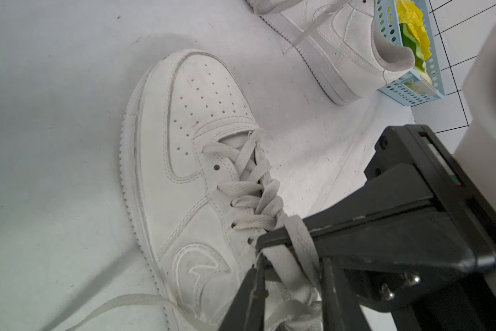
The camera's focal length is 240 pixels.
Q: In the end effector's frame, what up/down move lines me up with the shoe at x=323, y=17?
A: 3.2 in up
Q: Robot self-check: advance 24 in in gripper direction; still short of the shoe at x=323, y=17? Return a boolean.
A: False
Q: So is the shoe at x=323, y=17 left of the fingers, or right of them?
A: Right
